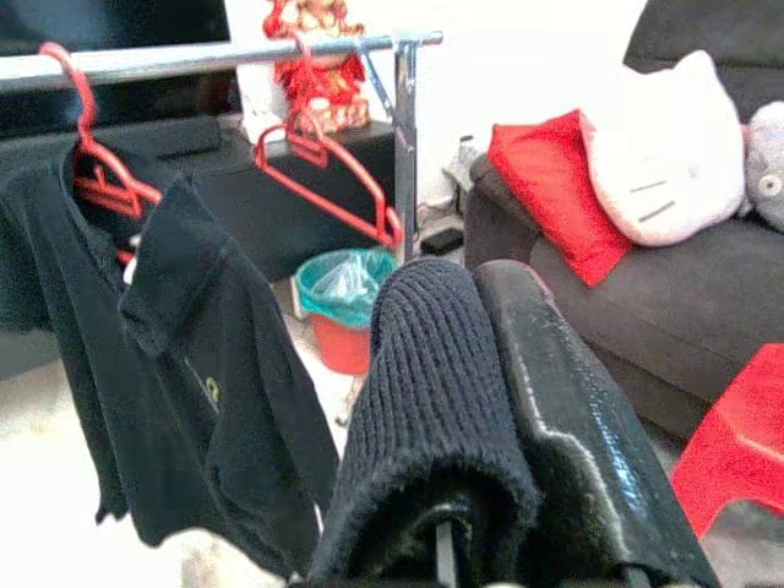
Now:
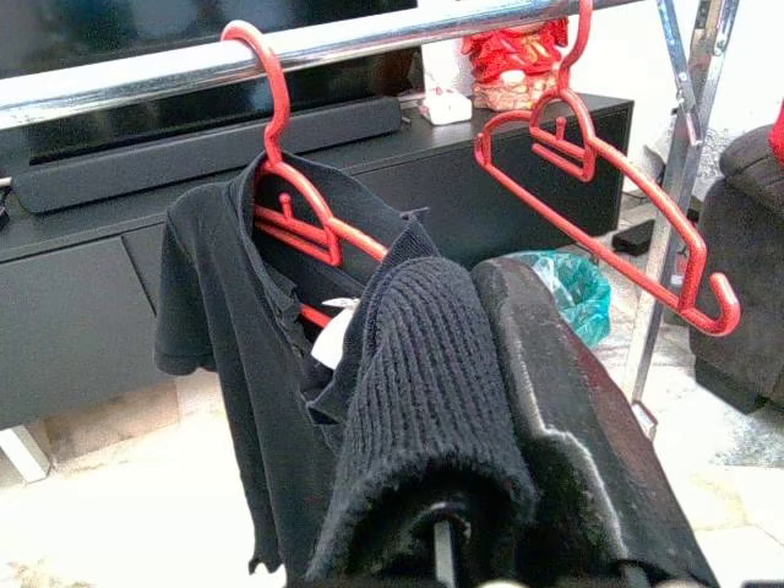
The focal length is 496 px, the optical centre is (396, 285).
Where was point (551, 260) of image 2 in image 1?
[359, 256]
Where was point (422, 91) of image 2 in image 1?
[240, 112]
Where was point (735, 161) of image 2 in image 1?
[476, 172]
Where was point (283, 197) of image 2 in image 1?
[97, 170]
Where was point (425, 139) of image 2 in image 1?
[244, 154]
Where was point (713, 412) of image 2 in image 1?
hidden
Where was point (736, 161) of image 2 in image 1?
[477, 172]
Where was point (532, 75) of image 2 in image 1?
[335, 104]
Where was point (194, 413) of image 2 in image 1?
[12, 428]
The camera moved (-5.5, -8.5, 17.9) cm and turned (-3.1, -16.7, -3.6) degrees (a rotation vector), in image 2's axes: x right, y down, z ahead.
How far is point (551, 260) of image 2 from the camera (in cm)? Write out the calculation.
In image 1: (359, 256)
Lens distortion: small
With the camera's turn undone = (359, 256) rotated by (3.1, 16.7, 3.6) degrees = (508, 230)
Parallax in x = 508 - 551 = -43 px
Pixels from centre = 508 - 396 = 112 px
Depth = (focal length * move right - pixels from centre * move ahead) / parallax = (496 * (-5.5) - 112 * 17.9) / (-43) = (-2728 - 2004.8) / (-43) = -4732.8 / (-43) = 110.1 cm
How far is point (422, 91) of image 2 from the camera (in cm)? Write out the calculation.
In image 1: (240, 112)
Lens distortion: small
With the camera's turn undone = (240, 112) rotated by (3.1, 16.7, 3.6) degrees = (399, 85)
Parallax in x = 399 - 422 = -23 px
Pixels from centre = 399 - 396 = 3 px
Depth = (focal length * move right - pixels from centre * move ahead) / parallax = (496 * (-5.5) - 3 * 17.9) / (-23) = (-2728 - 53.7) / (-23) = -2781.7 / (-23) = 120.9 cm
